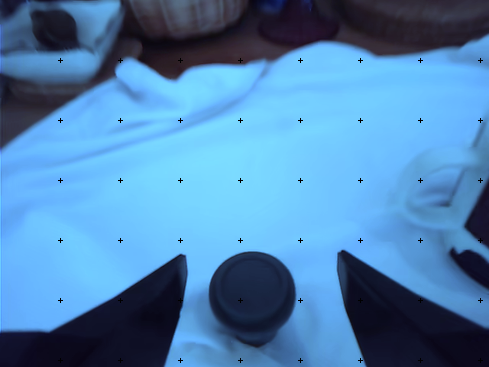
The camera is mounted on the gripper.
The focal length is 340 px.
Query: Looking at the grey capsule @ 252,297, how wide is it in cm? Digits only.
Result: 3.6
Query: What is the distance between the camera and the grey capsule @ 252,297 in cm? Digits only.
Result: 14.2
